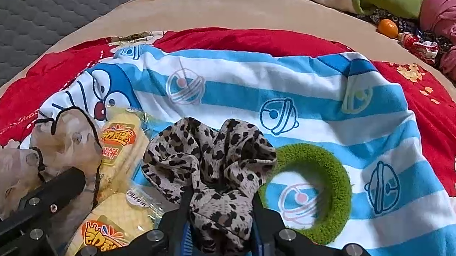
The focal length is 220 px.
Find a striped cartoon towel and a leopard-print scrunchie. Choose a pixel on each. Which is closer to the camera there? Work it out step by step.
Striped cartoon towel: at (314, 115), depth ≈ 18.6 cm
Leopard-print scrunchie: at (209, 158), depth ≈ 12.2 cm
Compare the depths: 12.2 < 18.6
Answer: leopard-print scrunchie
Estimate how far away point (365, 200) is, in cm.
13.6
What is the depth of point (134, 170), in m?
0.156
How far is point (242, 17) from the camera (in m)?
0.444
